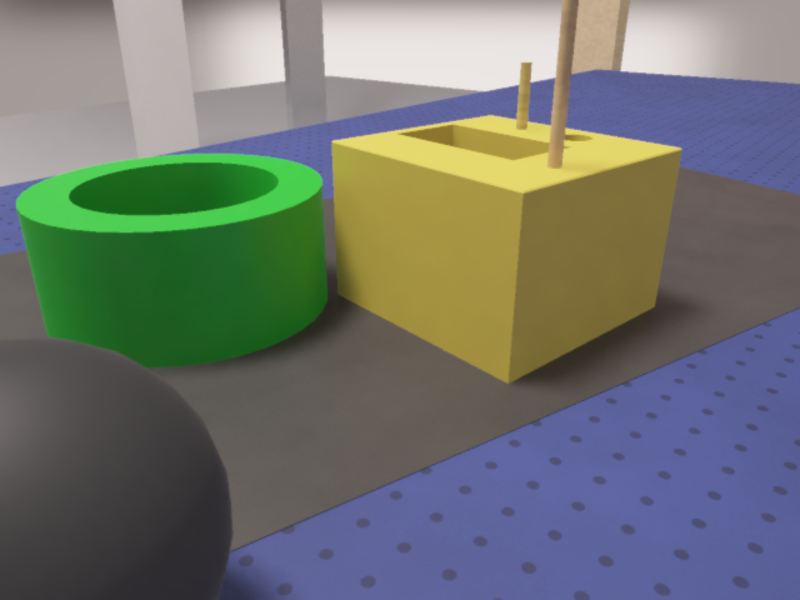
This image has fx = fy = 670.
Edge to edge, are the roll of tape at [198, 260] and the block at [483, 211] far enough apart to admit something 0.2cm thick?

Yes.

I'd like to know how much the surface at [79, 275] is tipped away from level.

90°.

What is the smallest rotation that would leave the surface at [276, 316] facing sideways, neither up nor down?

0°.

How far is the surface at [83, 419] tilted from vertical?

53°.

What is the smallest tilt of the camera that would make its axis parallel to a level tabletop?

25°.

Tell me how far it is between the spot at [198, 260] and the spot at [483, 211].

9.1cm.

